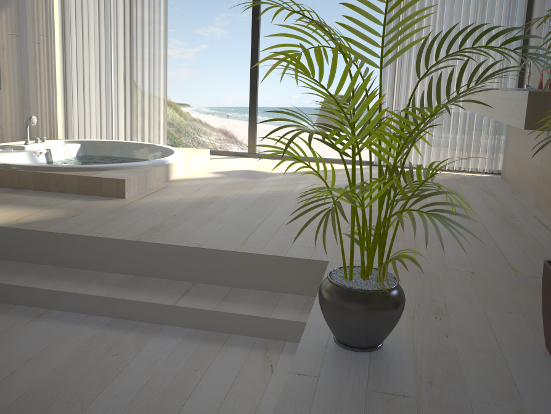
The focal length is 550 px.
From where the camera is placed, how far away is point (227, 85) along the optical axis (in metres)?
15.2

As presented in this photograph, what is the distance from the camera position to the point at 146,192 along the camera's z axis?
3.68m

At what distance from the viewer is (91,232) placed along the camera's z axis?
2.70m

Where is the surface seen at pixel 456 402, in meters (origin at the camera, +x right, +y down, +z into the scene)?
(0.45, 0.49, 1.39)

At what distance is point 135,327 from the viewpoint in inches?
90.9

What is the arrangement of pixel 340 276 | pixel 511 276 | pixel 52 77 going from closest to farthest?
pixel 340 276
pixel 511 276
pixel 52 77

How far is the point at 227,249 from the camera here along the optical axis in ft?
8.30

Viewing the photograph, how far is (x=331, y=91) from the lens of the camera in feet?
50.0

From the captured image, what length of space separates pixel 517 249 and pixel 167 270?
172 cm

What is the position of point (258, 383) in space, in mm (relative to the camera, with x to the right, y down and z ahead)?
(-59, 613, 1933)

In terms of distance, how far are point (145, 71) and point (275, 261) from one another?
3.59 m

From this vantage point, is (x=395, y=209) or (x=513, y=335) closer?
(x=513, y=335)

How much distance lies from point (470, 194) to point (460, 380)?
2.81m

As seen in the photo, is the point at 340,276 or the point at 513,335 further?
the point at 513,335

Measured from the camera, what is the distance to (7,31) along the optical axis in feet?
15.9

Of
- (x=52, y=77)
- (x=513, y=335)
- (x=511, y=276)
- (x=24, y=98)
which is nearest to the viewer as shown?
(x=513, y=335)

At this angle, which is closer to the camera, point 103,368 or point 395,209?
point 103,368

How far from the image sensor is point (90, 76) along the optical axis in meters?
5.53

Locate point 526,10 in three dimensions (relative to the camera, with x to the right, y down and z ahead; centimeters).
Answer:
(220, -171, 468)

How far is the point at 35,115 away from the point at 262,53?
1050 cm

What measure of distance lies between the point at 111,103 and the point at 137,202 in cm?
259

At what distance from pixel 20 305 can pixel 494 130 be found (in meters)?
4.05

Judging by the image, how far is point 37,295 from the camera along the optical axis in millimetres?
2450
